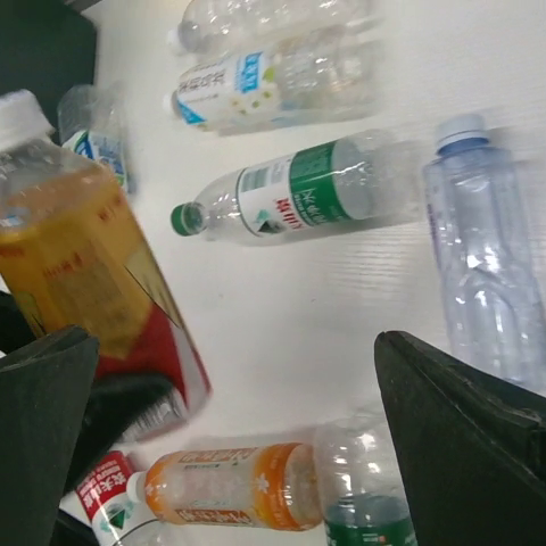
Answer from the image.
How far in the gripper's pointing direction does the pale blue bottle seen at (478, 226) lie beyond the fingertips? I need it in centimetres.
16.0 centimeters
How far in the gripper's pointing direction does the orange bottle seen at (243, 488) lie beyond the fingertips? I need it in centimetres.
3.4 centimeters
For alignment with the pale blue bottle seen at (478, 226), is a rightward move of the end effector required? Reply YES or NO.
YES
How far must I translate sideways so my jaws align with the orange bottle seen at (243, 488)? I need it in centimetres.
right: 0.4 centimeters
